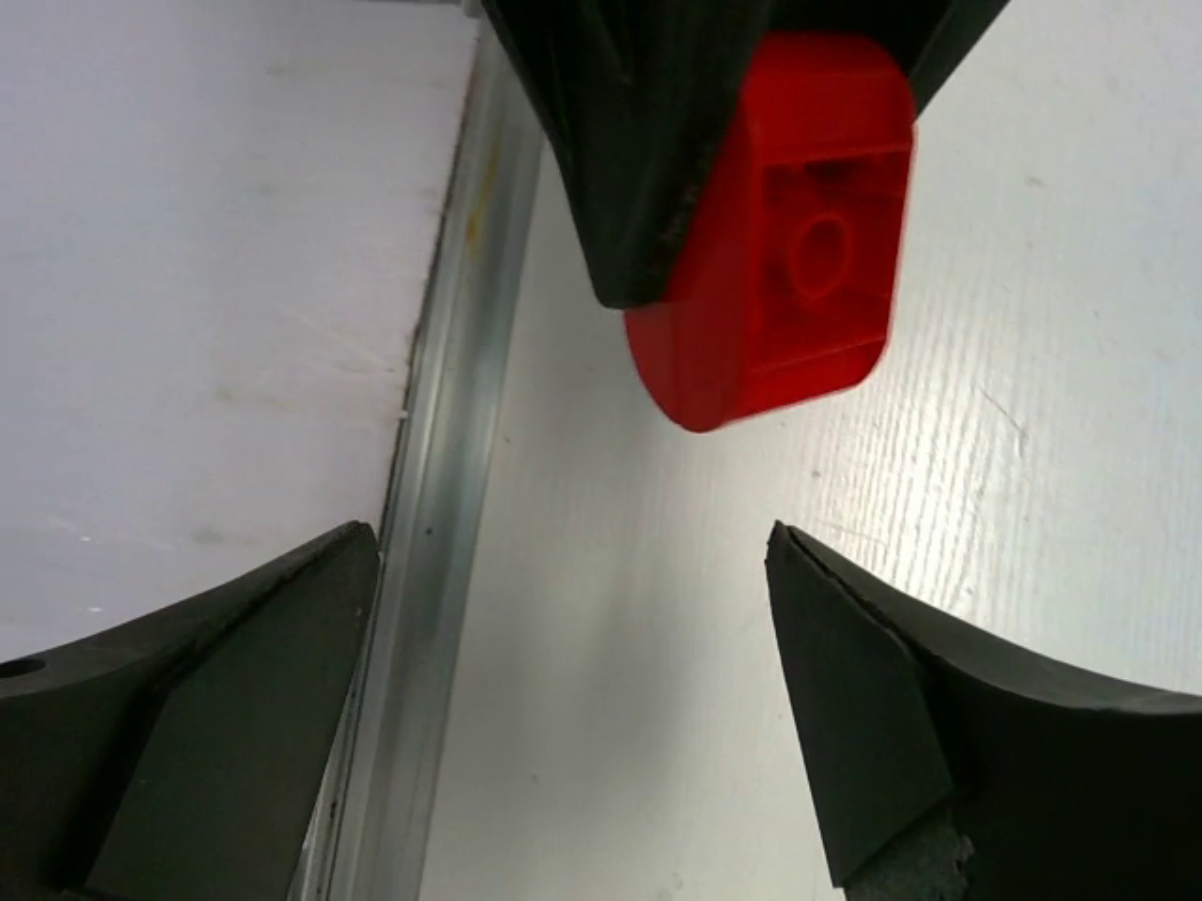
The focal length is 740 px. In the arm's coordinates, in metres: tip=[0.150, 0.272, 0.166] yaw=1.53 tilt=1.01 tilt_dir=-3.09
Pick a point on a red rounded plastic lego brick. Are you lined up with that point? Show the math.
Red rounded plastic lego brick: pixel (770, 320)
Spot straight below the gripper: (636, 546)
Error right in the image ≈ 0.038 m
Error up in the image ≈ 0.036 m
Image right, in the arm's axes = (cos(yaw), sin(yaw)) = (cos(1.53), sin(1.53)) = (0.041, 0.999)
Image up, in the arm's axes = (-sin(yaw), cos(yaw)) = (-0.999, 0.041)
Move = error right × image right + error up × image up = 0.038 × (0.041, 0.999) + 0.036 × (-0.999, 0.041) = (-0.034, 0.039) m
Target = tip + move = (0.150, 0.272) + (-0.034, 0.039) = (0.116, 0.311) m
Length of the move = √((-0.034)² + 0.039²) = 0.052 m
Lined up (within 0.02 m)? 0.052 ≥ 0.02, so no
